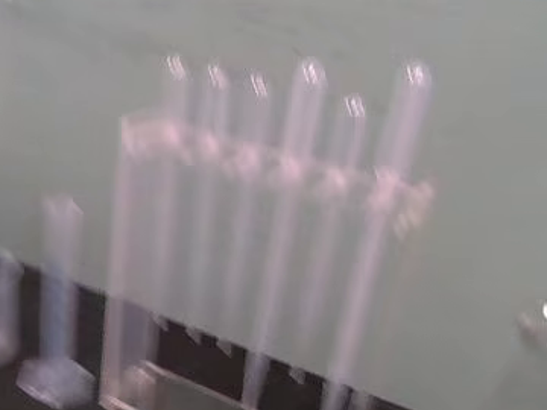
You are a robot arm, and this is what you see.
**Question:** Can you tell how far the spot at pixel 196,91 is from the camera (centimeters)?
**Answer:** 70.4cm

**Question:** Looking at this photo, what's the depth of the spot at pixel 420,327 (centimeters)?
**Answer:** 68.3cm

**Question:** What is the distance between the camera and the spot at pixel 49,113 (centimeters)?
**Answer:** 79.6cm

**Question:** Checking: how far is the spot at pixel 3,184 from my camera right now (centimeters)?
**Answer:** 86.9cm

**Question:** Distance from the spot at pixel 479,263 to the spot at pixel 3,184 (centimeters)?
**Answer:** 66.5cm

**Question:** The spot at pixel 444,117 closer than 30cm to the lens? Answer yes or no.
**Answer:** No

